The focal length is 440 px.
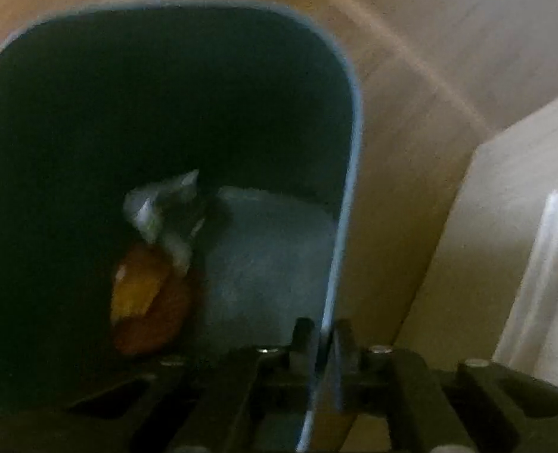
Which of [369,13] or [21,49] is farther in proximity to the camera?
[369,13]

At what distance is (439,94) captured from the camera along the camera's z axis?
565 mm

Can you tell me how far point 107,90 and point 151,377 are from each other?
0.502 feet

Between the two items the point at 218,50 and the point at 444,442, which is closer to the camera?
the point at 444,442

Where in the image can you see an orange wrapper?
[148, 295]

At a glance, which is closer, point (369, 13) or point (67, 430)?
point (67, 430)

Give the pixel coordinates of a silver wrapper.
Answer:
(165,207)

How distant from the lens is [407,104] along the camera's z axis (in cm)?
55.4

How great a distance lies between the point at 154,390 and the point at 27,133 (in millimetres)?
165

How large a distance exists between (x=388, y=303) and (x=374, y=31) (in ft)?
1.243

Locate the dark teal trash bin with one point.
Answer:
(34,177)

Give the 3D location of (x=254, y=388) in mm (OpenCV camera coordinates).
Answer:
(-5, 31, 81)

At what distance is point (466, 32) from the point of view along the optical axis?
0.595 meters

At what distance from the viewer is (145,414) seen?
0.065 metres

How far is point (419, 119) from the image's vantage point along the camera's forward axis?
0.552 meters

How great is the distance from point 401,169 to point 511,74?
278mm

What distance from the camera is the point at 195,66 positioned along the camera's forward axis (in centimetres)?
17.7

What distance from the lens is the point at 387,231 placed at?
0.515 meters

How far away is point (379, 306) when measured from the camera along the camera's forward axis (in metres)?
0.495

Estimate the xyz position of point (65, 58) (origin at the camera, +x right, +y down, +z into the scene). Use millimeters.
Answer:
(-96, -72, 165)
